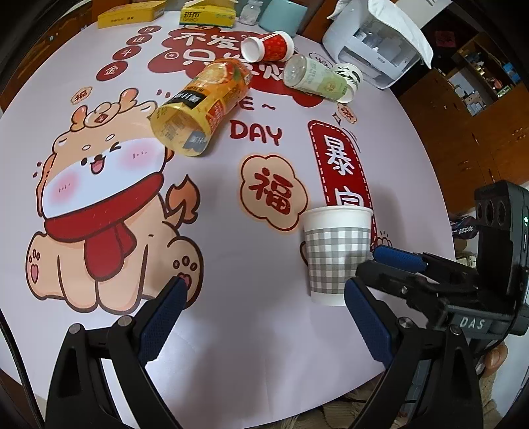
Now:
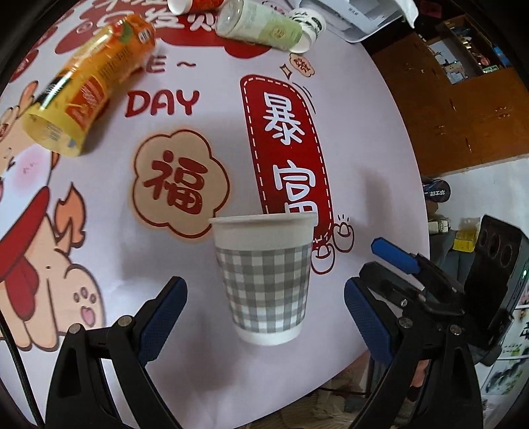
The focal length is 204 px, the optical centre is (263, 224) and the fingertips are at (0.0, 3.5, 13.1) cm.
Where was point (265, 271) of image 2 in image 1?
[346, 241]
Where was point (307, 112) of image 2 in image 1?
[354, 151]
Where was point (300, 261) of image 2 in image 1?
[365, 239]
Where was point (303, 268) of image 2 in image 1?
[367, 244]
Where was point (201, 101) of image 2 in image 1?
[283, 136]
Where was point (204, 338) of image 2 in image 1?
[281, 308]
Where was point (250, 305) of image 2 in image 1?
[334, 269]
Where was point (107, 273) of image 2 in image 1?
[213, 248]
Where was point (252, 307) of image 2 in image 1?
[335, 270]
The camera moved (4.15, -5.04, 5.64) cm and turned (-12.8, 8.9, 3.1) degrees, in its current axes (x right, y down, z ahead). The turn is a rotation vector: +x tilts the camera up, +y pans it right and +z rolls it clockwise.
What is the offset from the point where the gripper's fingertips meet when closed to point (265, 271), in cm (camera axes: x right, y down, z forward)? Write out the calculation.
In image 1: (346, 241)
Lens distortion: small
Without the rotation = (346, 241) rotated by (12.8, -8.9, -3.1) degrees = (311, 192)
Disparity in y = 192 - 271 = -79 px
Pixels from centre = 192 - 224 = -32 px
Depth = (focal length * move down - pixels from centre * move ahead) / disparity = (204 * (-5.04) - (-32) * 5.64) / (-79) = (-1028.16 - (-180.48)) / (-79) = -847.68 / (-79) = 10.7 cm
Right of the camera = (x - centre x) * depth / focal length = (265 - 263) * 10.7 / 204 = 0.1 cm
Down from the camera = (y - centre y) * depth / focal length = (271 - 224) * 10.7 / 204 = 2.5 cm
From the fingertips = (right, down, depth) - fingertips = (0.1, 2.5, 10.7) - (0.0, 3.5, 13.1) = (0.1, -1.0, -2.4) cm
Between the fingers? maybe
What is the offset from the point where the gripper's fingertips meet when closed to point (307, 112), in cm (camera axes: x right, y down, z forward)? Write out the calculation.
In image 1: (354, 151)
Lens distortion: too large to triangulate
Estimated depth ≈ 22.8 cm
Right of the camera ≈ 5.7 cm
Down from the camera ≈ -14.4 cm
From the fingertips = (right, down, depth) - fingertips = (5.7, -14.4, 22.8) - (0.0, 3.5, 13.1) = (5.7, -17.9, 9.7) cm
Between the fingers? no
